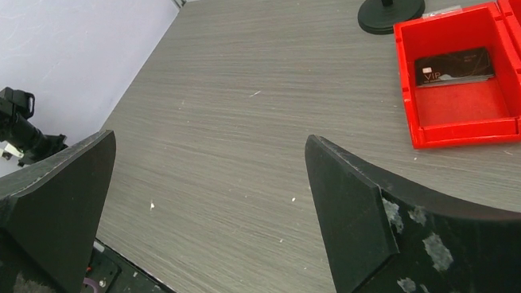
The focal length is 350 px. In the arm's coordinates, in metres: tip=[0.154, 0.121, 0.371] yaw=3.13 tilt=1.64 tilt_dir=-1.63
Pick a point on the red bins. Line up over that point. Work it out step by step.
Red bins: pixel (467, 130)
Going straight down, the gripper lands: below the image
Gap right in the image ≈ 0.159 m
Gap up in the image ≈ 0.165 m
Image right, in the arm's axes = (cos(yaw), sin(yaw)) = (cos(3.13), sin(3.13)) = (-1.000, 0.012)
Image up, in the arm's axes = (-sin(yaw), cos(yaw)) = (-0.012, -1.000)
Move = gap right * image right + gap up * image up = 0.159 * (-1.000, 0.012) + 0.165 * (-0.012, -1.000) = (-0.161, -0.163) m
New position = tip + move = (0.154, 0.121) + (-0.161, -0.163) = (-0.007, -0.042) m
Length of the move = sqrt((-0.161)^2 + (-0.163)^2) = 0.229 m
Lined up already (within 0.02 m)? 0.229 >= 0.02, so no
